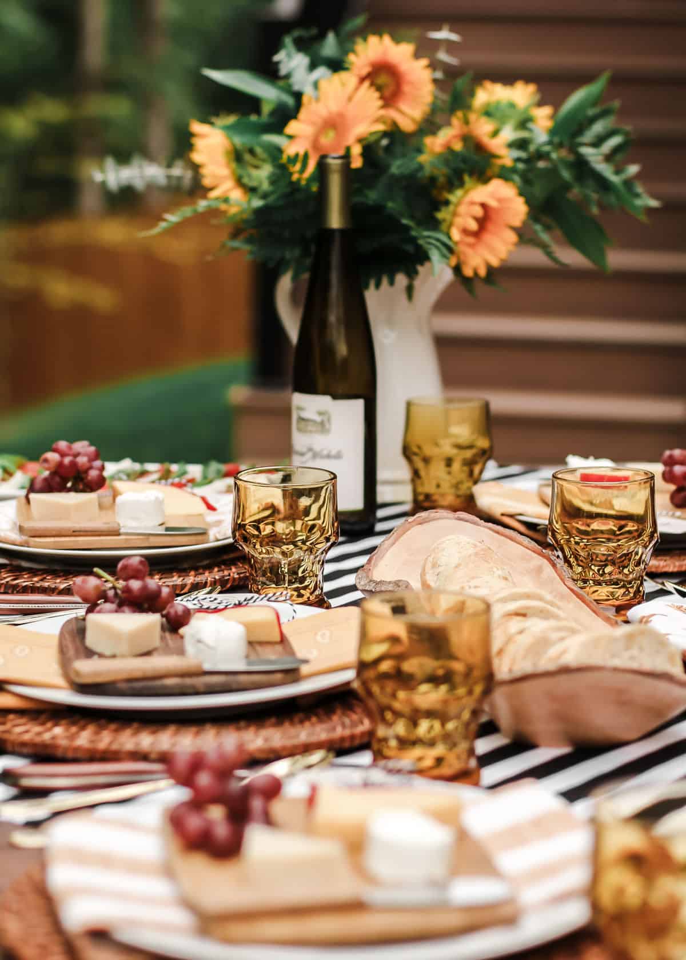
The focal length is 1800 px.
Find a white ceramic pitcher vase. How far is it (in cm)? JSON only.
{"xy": [392, 362], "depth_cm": 178.8}
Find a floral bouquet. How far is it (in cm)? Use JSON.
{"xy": [411, 160], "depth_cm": 168.3}
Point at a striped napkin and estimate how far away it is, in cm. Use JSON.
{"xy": [146, 893], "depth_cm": 89.9}
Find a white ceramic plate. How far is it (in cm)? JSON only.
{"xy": [201, 697], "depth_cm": 110.1}
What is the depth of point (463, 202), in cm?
165.2
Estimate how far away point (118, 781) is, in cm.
105.8
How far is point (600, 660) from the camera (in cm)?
108.0
